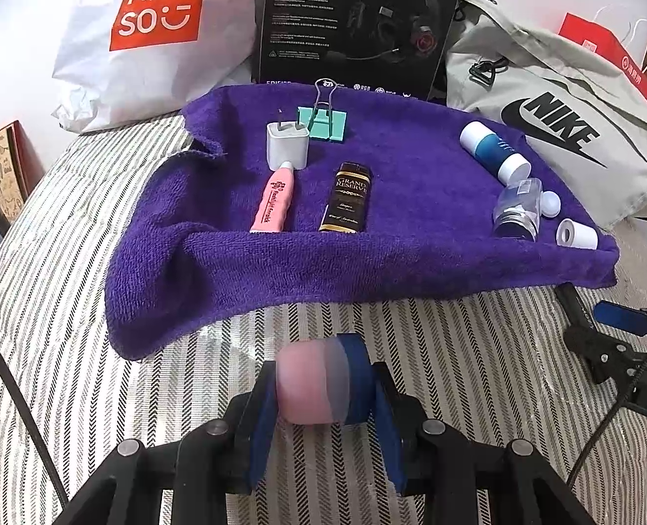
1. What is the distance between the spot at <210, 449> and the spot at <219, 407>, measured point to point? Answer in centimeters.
5.1 cm
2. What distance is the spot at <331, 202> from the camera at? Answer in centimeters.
17.6 cm
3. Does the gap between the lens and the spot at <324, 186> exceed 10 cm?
yes
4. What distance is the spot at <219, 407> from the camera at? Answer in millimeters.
110 mm
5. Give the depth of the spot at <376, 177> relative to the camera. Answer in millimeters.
216 mm
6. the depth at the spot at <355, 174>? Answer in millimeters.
198 mm
